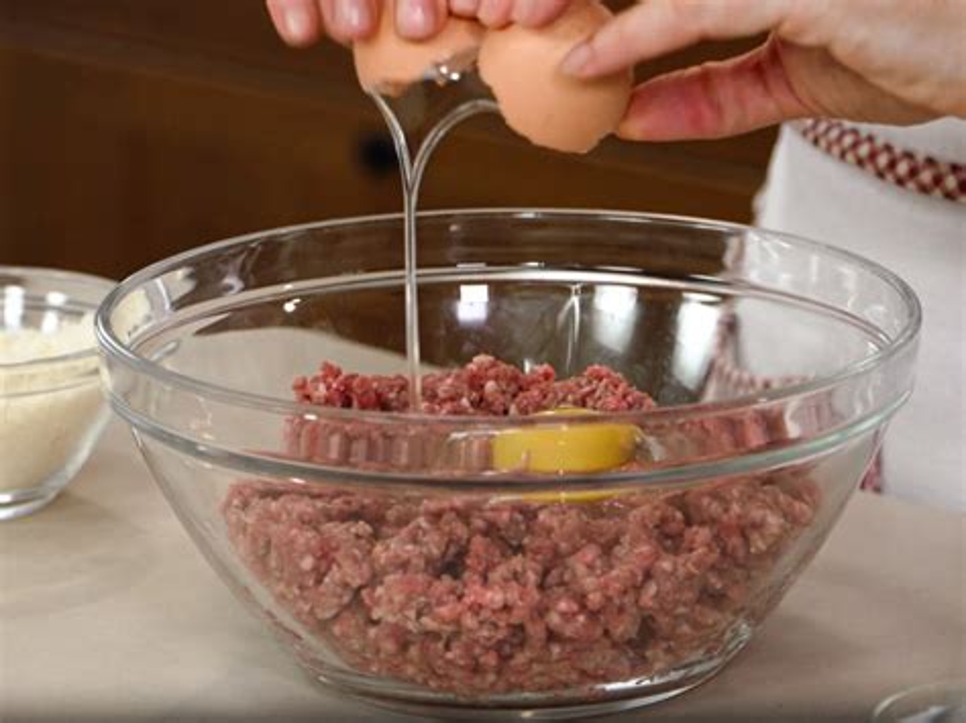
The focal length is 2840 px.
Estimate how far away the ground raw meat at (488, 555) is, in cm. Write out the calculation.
Edge pixels: (225, 514), (814, 514)
Physical size ≈ 15.9 cm
Apparent size = 814 - 225 = 589 px
Distance = focal length * physical size / apparent size = 2840 * 15.9 / 589 = 76.7 cm
